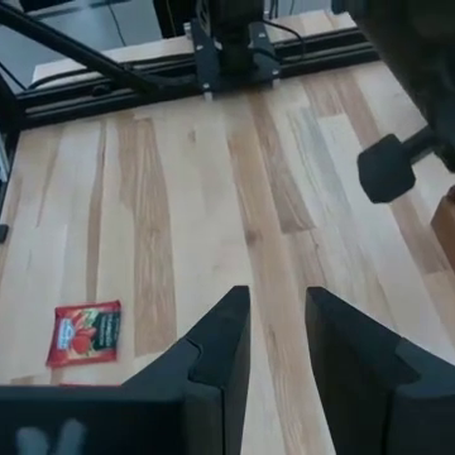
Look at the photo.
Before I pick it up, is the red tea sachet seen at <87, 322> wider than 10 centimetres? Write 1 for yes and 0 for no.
0
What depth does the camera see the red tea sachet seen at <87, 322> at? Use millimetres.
Approximately 439 millimetres.
